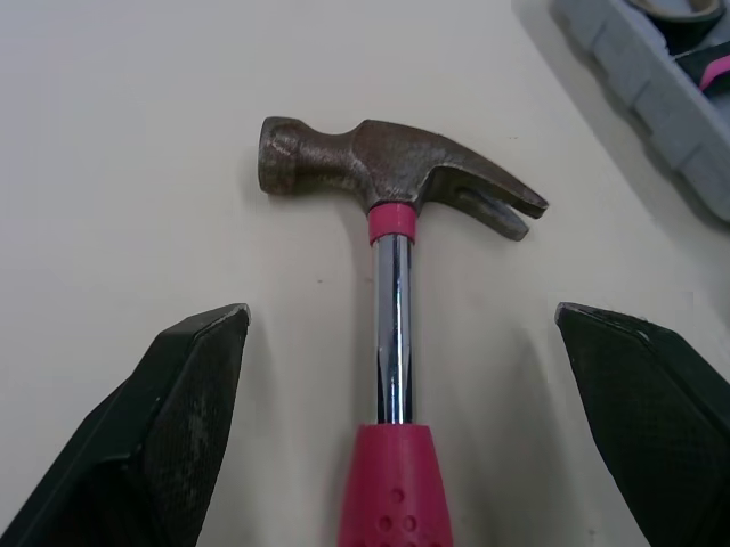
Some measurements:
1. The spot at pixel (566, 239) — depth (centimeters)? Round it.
Roughly 12 centimeters.
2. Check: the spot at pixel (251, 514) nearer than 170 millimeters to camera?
Yes
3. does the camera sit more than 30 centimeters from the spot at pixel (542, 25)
No
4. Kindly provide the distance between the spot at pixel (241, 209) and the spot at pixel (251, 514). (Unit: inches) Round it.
Roughly 3 inches in a straight line.
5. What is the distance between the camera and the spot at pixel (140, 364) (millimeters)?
Somewhere near 69 millimeters.
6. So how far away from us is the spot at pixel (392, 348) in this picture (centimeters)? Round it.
Estimated at 10 centimeters.
